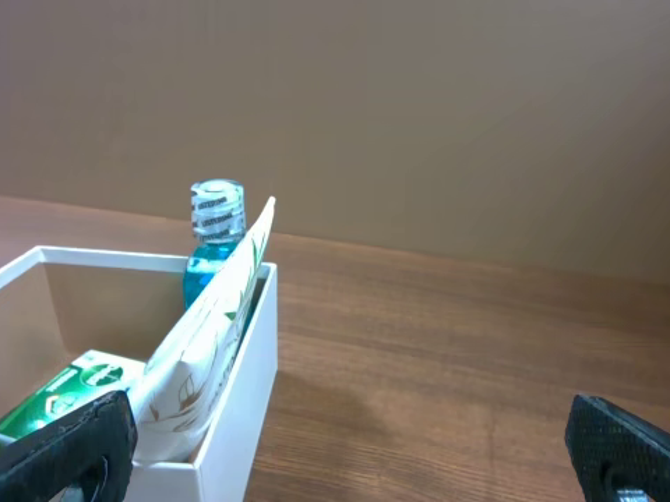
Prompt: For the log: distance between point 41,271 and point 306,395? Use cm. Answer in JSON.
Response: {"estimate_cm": 22.6}

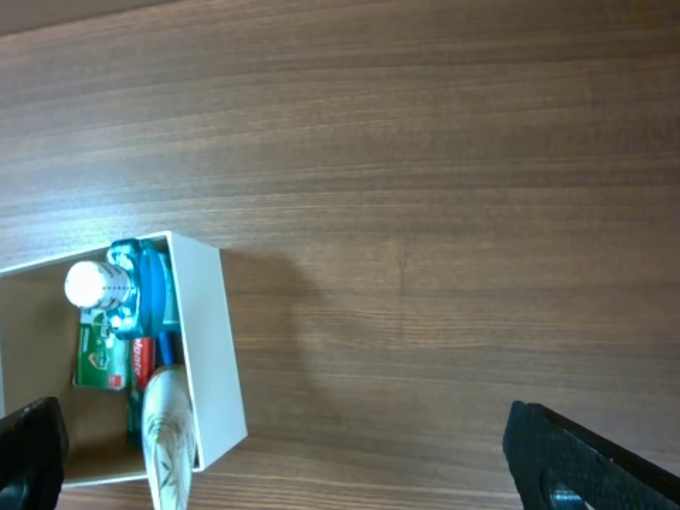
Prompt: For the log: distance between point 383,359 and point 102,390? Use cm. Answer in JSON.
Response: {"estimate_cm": 28.9}

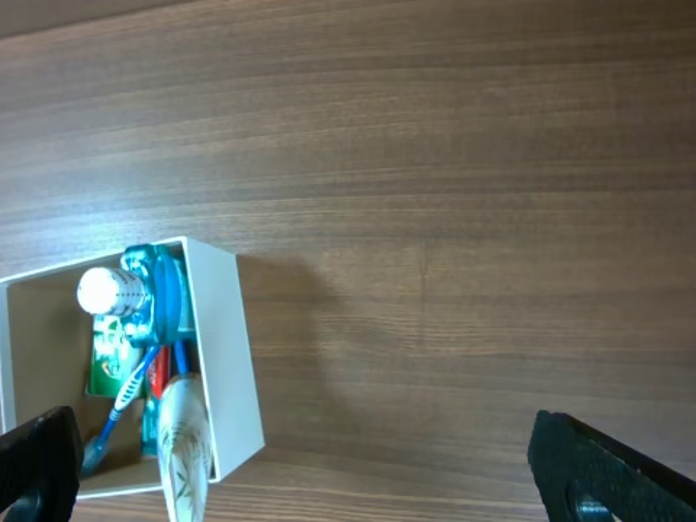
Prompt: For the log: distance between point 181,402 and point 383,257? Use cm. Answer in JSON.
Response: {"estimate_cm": 21.3}

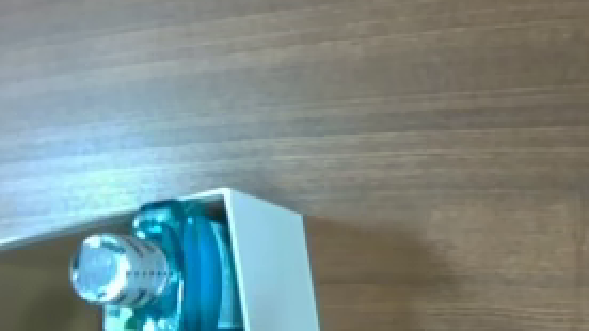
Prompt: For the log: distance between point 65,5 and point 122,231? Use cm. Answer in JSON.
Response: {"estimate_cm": 24.3}

